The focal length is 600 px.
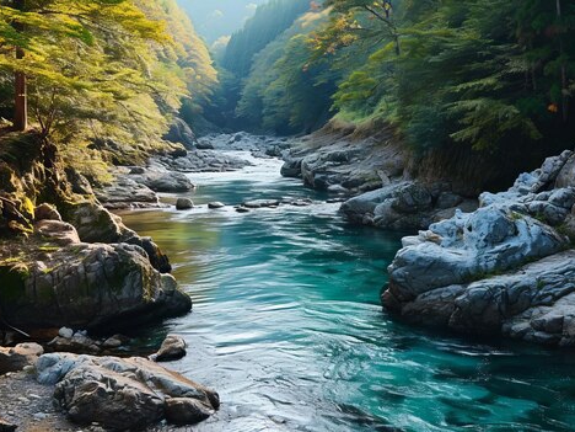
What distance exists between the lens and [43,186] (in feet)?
46.9

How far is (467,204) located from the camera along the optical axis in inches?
823

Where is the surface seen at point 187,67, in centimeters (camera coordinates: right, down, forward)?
(-1325, -1970, 7933)

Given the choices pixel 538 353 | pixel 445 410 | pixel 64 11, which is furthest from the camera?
pixel 64 11

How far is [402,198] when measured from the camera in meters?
21.5

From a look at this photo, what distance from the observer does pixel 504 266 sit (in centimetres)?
1133

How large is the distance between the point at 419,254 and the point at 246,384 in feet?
15.9

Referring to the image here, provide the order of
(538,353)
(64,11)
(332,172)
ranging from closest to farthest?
(538,353), (64,11), (332,172)

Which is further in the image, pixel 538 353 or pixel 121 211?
pixel 121 211

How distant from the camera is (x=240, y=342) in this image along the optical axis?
1052cm

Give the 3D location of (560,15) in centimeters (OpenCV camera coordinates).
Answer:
(809, -592, 1737)

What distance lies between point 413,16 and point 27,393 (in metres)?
30.3

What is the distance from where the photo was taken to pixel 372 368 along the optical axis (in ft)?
30.6

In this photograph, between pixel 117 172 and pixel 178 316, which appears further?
pixel 117 172

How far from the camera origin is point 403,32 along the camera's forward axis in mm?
22297

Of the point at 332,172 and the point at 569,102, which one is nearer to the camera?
the point at 569,102

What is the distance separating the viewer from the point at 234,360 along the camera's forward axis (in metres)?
9.68

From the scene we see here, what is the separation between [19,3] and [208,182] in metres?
22.6

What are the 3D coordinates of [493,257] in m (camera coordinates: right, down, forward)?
(4.00, 0.81, 11.45)

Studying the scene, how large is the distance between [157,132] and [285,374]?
15.1 metres

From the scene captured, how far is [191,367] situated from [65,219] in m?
6.67

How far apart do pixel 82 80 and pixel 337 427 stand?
1133 cm

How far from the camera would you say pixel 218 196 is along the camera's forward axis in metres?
30.5
